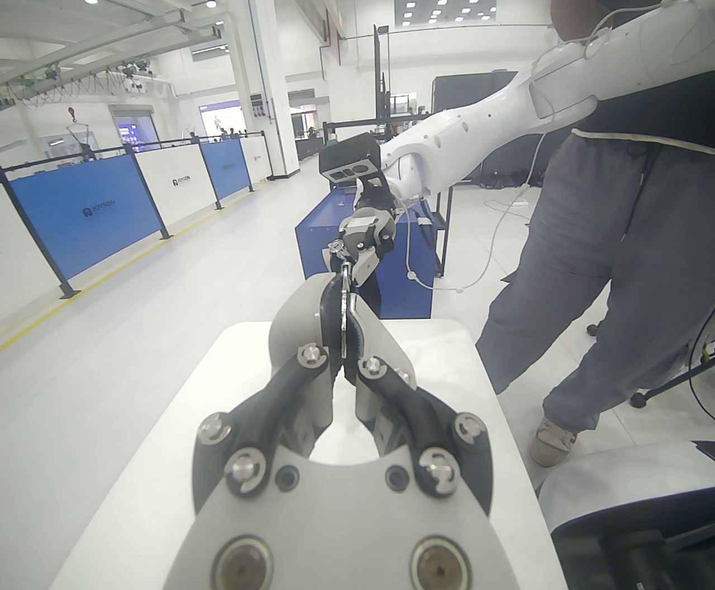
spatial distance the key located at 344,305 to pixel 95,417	5.9 feet.
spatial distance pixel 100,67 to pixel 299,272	19.3 feet.
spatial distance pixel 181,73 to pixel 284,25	8.3 feet.
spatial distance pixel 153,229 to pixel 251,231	4.3 feet.
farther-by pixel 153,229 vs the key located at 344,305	10.9 feet.
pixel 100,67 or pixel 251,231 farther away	Pixel 100,67.
